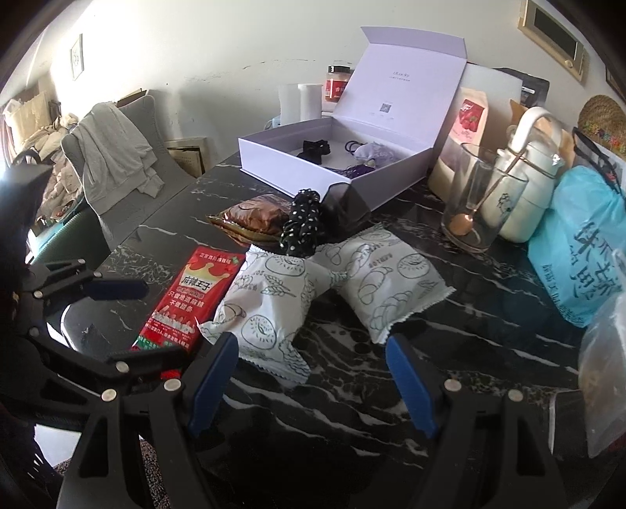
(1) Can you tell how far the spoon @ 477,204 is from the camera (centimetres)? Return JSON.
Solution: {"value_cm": 20.4}
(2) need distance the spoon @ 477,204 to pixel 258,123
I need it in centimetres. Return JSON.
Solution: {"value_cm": 77.9}
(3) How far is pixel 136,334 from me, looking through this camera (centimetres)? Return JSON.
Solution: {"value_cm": 17.3}
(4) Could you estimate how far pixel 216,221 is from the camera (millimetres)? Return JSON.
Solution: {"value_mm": 213}
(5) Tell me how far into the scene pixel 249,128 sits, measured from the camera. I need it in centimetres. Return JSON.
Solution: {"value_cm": 74.7}
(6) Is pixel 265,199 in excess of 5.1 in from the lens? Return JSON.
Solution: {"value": true}
